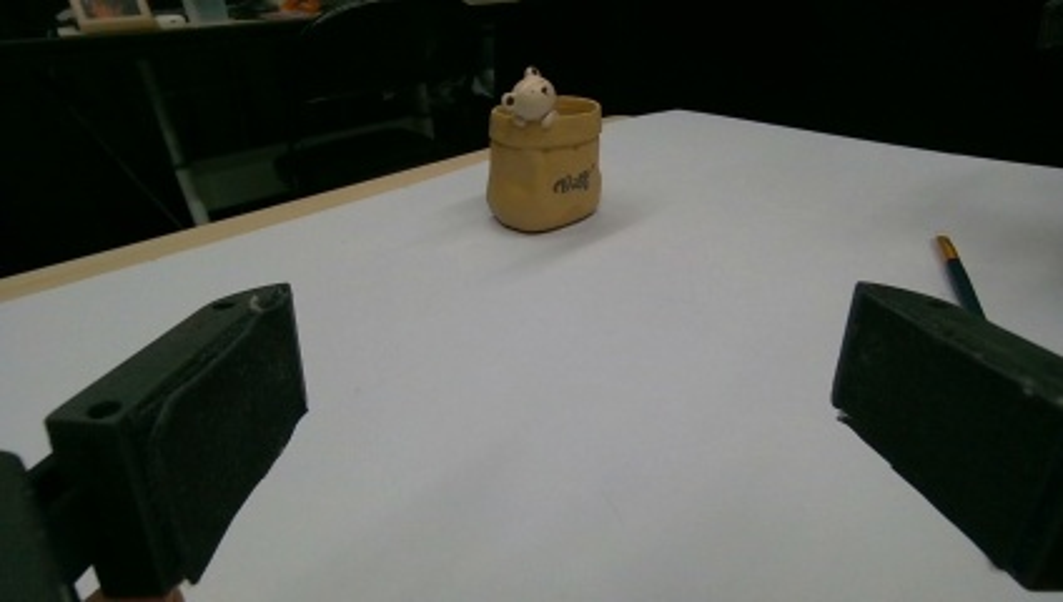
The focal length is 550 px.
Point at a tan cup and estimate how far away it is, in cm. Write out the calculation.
Position in the image: (545, 179)
Opposite edges: (490, 164), (597, 164)
Size in pixels = 597 - 490 = 107 px
True size ≈ 7.5 cm
Distance = focal length · true size / size in pixels = 550 · 7.5 / 107 = 38.6 cm
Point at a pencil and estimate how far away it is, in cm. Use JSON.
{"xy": [953, 267], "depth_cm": 30.6}
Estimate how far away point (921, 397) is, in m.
0.077
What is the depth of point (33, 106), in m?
1.499
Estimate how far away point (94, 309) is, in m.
0.317
